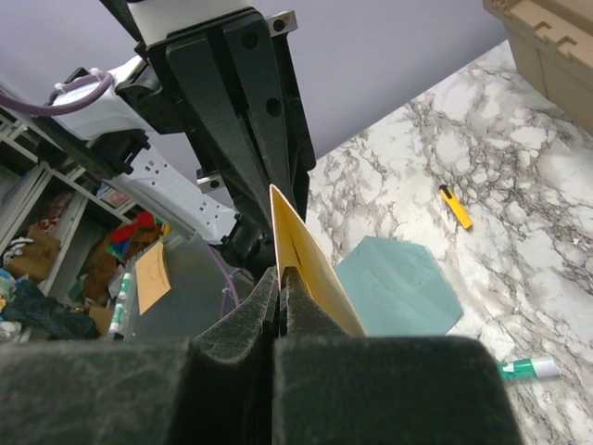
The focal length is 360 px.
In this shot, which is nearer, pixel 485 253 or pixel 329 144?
pixel 485 253

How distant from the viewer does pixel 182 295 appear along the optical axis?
86.4 cm

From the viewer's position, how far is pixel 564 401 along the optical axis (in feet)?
1.208

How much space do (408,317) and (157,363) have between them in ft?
1.726

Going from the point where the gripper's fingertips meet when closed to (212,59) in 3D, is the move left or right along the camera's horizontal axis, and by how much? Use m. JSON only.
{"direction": "left", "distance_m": 0.036}

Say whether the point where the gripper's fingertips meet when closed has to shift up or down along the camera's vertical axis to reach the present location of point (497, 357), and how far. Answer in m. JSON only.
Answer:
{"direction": "down", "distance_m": 0.137}

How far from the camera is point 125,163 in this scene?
514 mm

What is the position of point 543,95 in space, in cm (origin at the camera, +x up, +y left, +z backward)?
(21.4, -40.5, -59.6)

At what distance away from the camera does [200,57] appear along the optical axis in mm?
171

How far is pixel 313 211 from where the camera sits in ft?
2.526

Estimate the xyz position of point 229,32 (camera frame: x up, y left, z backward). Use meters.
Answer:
(0.090, 0.033, -0.170)

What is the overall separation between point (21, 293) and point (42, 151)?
97.4 centimetres

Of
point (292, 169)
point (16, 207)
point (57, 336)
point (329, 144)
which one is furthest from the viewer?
point (16, 207)

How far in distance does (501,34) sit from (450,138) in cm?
31.0

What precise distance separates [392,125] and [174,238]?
666 mm

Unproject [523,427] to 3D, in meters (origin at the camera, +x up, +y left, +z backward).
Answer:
(-0.212, -0.234, -0.376)

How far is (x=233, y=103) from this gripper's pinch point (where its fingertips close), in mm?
93

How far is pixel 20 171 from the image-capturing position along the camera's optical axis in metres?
2.468

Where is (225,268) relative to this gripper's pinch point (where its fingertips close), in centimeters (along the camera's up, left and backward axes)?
(-7.9, 16.2, -67.7)

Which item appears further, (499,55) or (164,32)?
(499,55)

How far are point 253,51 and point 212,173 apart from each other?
0.285 ft

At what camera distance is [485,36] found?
76.5 centimetres

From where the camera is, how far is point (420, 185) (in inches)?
25.30

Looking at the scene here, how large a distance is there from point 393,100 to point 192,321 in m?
0.674

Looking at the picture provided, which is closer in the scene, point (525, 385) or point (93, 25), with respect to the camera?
point (525, 385)

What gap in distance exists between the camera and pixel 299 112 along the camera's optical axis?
0.219 metres

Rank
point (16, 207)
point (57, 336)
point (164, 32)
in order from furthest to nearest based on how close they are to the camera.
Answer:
point (16, 207) > point (57, 336) > point (164, 32)
